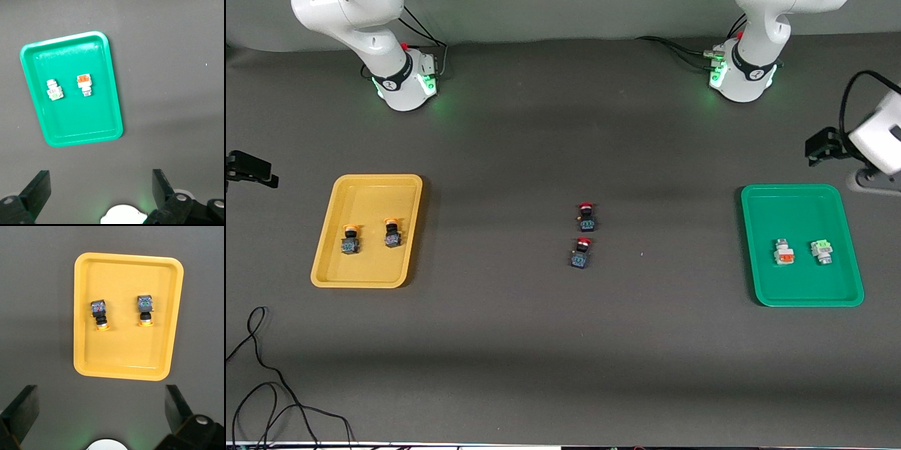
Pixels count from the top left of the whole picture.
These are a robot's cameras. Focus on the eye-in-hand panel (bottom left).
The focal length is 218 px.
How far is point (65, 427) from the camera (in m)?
0.69
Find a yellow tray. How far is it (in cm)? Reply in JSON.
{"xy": [127, 355], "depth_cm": 61.3}
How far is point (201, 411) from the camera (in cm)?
65.1
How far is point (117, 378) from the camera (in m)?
0.61
